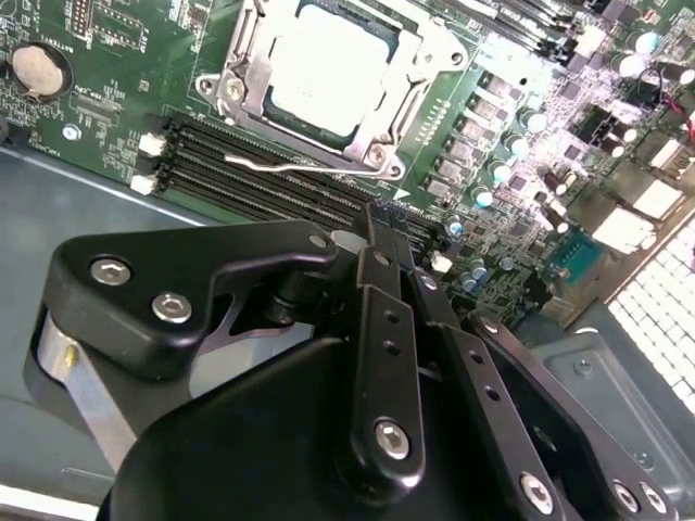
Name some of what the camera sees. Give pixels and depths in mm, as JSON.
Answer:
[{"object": "small square cpu", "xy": [325, 66], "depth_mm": 177}]

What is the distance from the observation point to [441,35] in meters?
0.18

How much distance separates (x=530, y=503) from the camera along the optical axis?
0.202 feet

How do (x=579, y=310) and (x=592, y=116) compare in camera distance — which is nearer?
(x=592, y=116)

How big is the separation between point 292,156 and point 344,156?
2.5cm

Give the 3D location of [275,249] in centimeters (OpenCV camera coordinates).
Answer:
(-1.6, -0.2, 10.0)

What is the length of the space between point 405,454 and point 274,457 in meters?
0.02

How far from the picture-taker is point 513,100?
191 millimetres

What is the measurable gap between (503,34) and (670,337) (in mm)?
141

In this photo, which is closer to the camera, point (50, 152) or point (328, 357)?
point (328, 357)

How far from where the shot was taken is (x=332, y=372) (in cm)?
8.0

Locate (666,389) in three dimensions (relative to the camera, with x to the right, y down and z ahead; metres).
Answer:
(0.125, 0.051, 0.166)

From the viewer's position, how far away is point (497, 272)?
9.52 inches

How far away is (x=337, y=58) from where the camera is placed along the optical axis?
17.5cm

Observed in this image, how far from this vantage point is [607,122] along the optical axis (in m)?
0.19

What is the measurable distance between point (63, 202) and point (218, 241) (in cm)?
13.9

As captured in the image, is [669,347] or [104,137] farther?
[104,137]

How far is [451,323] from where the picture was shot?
0.350ft
